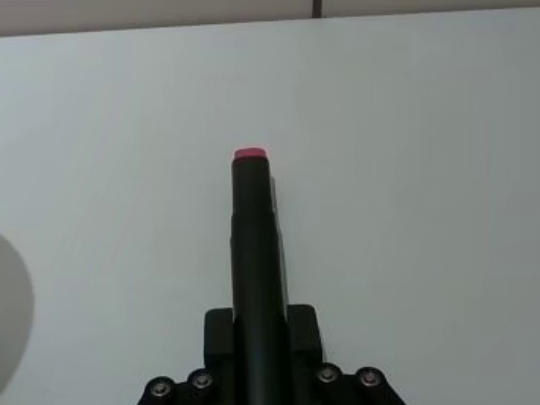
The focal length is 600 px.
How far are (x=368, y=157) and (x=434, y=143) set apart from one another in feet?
0.087

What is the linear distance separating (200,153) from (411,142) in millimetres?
83

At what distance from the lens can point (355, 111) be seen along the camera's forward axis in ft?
0.804

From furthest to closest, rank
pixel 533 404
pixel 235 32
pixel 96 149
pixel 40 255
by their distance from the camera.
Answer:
pixel 235 32 → pixel 96 149 → pixel 40 255 → pixel 533 404

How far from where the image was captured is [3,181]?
0.226 m

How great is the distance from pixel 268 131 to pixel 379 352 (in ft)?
0.319

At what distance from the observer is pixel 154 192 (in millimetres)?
222

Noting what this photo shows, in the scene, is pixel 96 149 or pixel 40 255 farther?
pixel 96 149

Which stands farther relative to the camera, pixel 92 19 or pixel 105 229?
pixel 92 19

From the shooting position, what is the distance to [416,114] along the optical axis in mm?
244

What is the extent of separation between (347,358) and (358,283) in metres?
0.026

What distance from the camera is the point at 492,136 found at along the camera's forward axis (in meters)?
0.237

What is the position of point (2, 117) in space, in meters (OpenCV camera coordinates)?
(-0.113, -0.036, 0.245)

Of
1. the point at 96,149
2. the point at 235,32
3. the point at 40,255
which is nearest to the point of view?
the point at 40,255

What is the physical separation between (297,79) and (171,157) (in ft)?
0.216

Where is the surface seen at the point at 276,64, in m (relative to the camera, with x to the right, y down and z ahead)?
(0.003, -0.061, 0.262)

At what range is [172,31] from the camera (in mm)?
275

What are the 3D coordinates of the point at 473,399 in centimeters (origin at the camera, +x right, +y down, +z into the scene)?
(5.7, 5.5, 17.6)

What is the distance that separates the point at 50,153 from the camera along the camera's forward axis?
234 millimetres

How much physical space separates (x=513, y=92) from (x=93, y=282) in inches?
7.21

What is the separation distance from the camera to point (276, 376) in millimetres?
157

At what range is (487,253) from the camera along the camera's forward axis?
20.5cm

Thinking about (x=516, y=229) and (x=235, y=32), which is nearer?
(x=516, y=229)
